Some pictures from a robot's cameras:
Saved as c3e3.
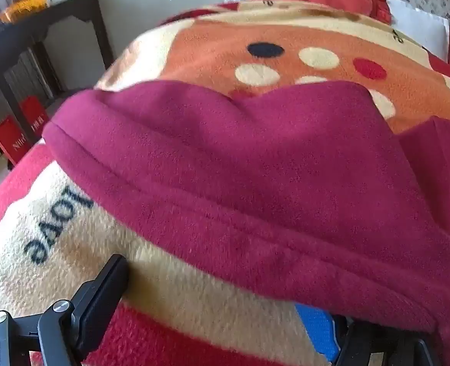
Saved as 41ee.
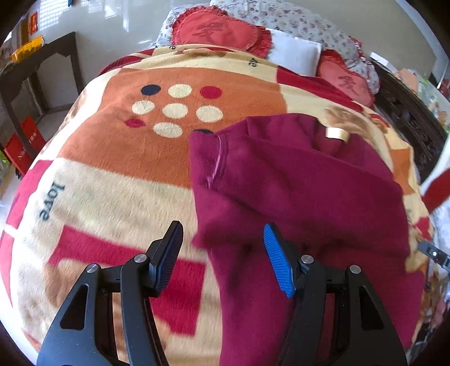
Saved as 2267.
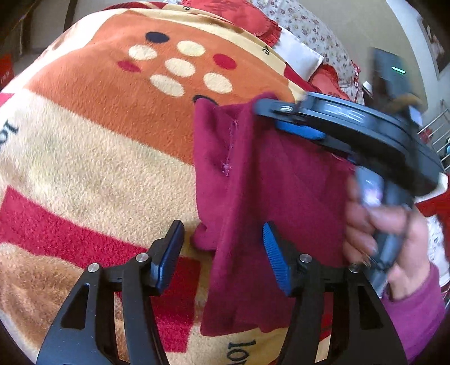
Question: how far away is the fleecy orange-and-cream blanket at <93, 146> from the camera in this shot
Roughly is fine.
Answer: 10 centimeters

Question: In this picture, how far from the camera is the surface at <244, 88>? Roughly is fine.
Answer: 20 centimeters

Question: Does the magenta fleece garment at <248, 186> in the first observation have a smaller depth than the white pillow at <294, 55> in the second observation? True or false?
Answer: true

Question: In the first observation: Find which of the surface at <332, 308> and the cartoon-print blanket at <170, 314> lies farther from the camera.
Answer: the cartoon-print blanket at <170, 314>

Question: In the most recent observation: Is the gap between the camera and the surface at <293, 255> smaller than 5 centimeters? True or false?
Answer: false

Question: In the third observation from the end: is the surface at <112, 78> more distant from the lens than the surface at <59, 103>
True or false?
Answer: false

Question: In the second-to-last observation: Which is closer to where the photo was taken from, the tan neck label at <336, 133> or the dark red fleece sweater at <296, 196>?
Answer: the dark red fleece sweater

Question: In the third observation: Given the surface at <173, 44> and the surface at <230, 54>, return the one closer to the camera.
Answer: the surface at <173, 44>

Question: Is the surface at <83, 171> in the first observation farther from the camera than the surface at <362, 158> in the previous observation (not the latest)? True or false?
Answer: false

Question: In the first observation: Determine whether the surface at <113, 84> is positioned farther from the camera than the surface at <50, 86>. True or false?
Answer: false

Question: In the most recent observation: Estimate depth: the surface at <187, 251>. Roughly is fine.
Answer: 12 centimeters

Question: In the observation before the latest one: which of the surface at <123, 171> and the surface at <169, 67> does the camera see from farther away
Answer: the surface at <169, 67>

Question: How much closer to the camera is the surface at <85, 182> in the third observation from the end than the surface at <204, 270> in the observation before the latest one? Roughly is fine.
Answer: 3 centimeters

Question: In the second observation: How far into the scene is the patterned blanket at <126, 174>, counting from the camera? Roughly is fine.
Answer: 18 centimeters

